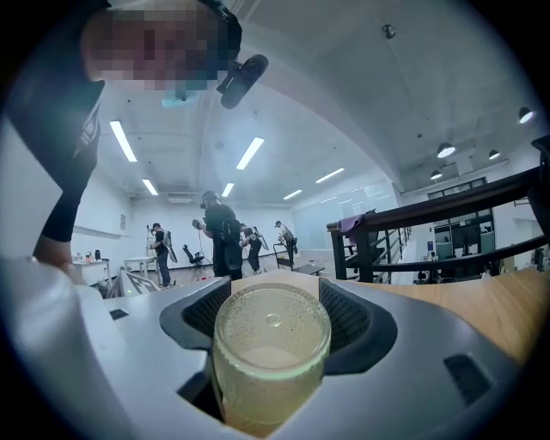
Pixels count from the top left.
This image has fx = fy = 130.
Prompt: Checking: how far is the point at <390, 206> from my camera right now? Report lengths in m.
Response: approx. 3.399 metres

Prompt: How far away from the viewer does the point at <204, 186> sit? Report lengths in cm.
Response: approx. 493.7 centimetres

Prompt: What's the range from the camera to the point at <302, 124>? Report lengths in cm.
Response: approx. 292.5 centimetres

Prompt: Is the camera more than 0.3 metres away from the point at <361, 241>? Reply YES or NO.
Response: YES

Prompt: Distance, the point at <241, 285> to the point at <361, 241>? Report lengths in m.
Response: approx. 0.635 metres

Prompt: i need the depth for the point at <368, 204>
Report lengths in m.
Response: approx. 4.036 metres

